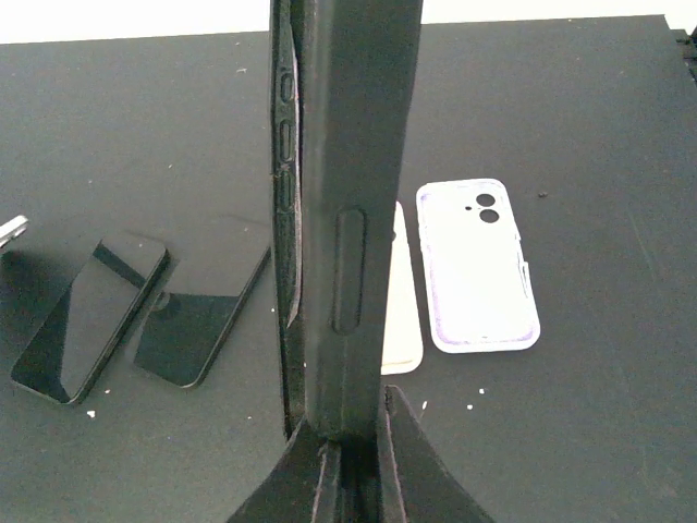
Input: How far away from the viewer does point 109,202 sit? (Unit: cm) Leave out the unit.
Output: 42.1
Input: What's the depth of point 155,296 in this frame? (Unit: cm) Leave out the unit.
Output: 35.9
Input: What's the camera depth reading for point 420,240? (Unit: cm) Leave out the unit.
Output: 35.3
